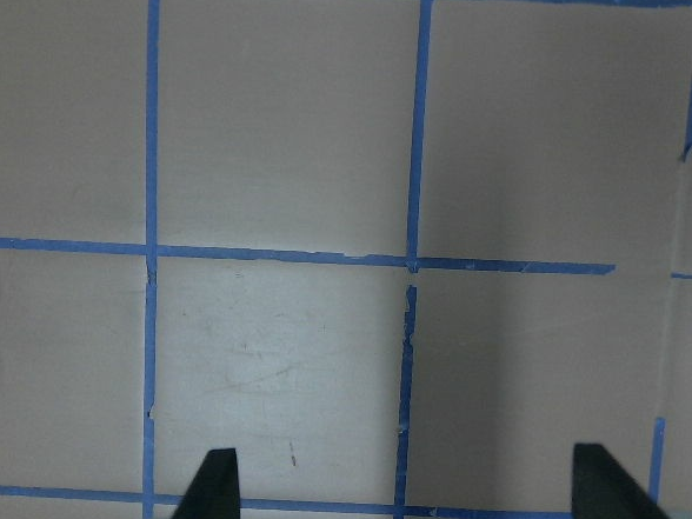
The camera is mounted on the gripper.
| the surface at column 433, row 117 / the surface at column 331, row 26 distance | 12 centimeters |
| estimated depth of the surface at column 174, row 465 | 52 centimeters |
| depth of the surface at column 433, row 117 | 48 centimeters |
| the surface at column 664, row 165 distance to camera | 48 centimeters |
| depth of the surface at column 331, row 26 | 48 centimeters |
| the surface at column 412, row 234 distance from lens | 49 centimeters |
